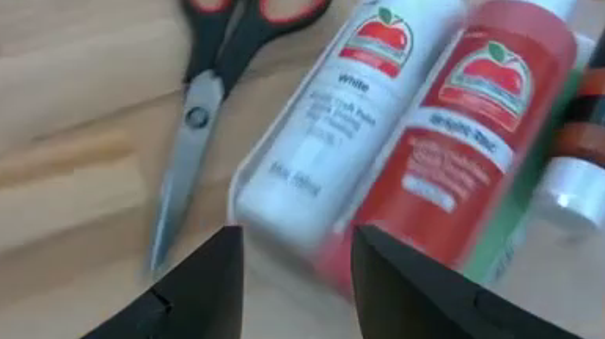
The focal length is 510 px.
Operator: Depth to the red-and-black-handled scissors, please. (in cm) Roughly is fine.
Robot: approx. 26 cm
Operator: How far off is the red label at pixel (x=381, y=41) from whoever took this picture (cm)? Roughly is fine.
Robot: approx. 20 cm
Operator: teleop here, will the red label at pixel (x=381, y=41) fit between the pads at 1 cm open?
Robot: no
